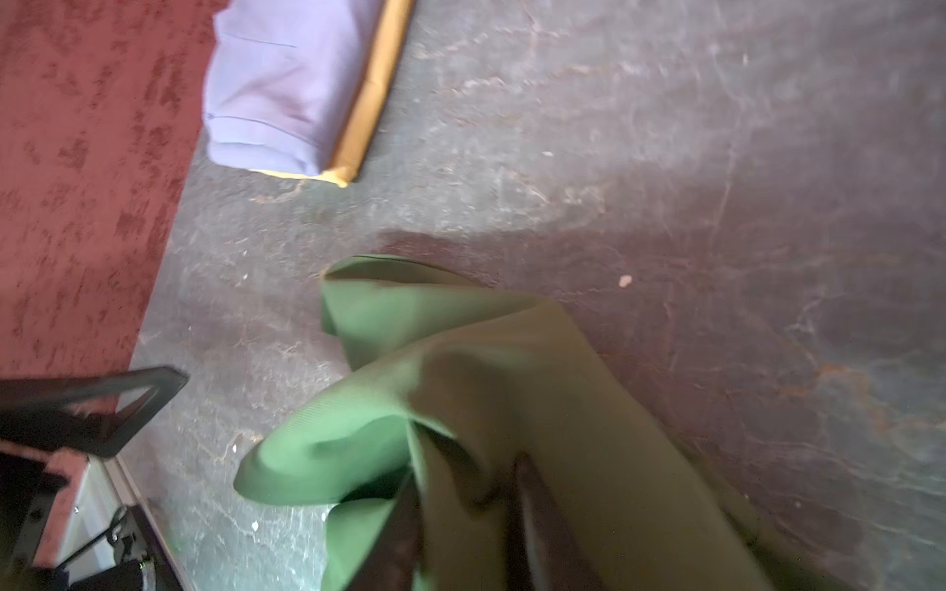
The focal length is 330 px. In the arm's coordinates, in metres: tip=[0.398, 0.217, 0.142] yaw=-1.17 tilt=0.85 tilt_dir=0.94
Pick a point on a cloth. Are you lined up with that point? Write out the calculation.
Cloth: pixel (290, 54)
Where the gripper would land if lowered straight down: (569, 419)
Offset right in the image ≈ -0.218 m
Offset up in the image ≈ 0.299 m
Image right, in the arm's axes = (cos(yaw), sin(yaw)) = (cos(-1.17), sin(-1.17)) = (0.390, -0.921)
Image up, in the arm's axes = (-sin(yaw), cos(yaw)) = (0.921, 0.390)
Move = offset right × image right + offset up × image up = -0.218 × (0.390, -0.921) + 0.299 × (0.921, 0.390) = (0.190, 0.317) m
New position = tip + move = (0.398, 0.217) + (0.190, 0.317) = (0.588, 0.534) m
Distance to move = √(0.190² + 0.317²) = 0.370 m
Lined up (within 0.02 m)? 0.370 ≥ 0.02, so no
